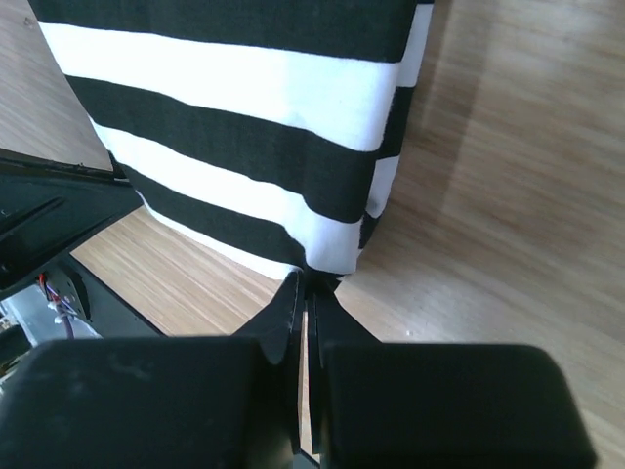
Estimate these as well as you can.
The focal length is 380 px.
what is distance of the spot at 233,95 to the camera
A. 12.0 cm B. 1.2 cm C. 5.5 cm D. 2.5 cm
A
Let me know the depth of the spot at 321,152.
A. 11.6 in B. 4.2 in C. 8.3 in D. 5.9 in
B
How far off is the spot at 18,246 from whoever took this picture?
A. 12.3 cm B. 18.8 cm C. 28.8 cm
B
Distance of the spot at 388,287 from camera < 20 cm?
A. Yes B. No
A
